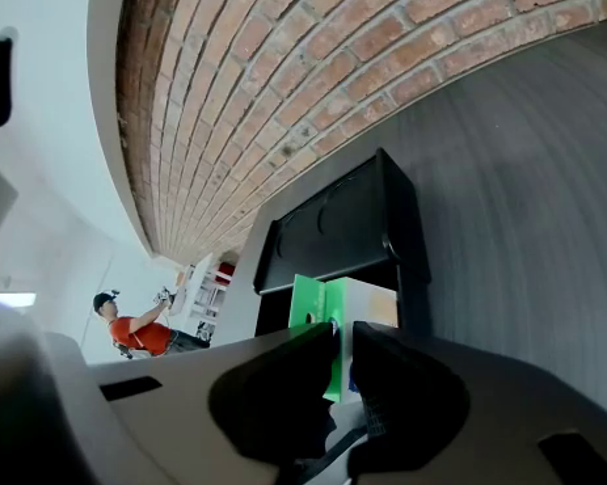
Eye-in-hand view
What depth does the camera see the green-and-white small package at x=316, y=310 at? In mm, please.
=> ~124mm
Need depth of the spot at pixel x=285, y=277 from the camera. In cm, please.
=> ~27.2cm
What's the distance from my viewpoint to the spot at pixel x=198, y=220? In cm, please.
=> ~126.8cm
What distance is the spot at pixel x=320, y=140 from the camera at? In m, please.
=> ~0.480m
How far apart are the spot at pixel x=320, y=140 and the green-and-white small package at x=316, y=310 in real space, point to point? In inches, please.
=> ~18.6in
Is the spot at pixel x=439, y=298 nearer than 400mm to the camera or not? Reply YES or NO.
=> YES
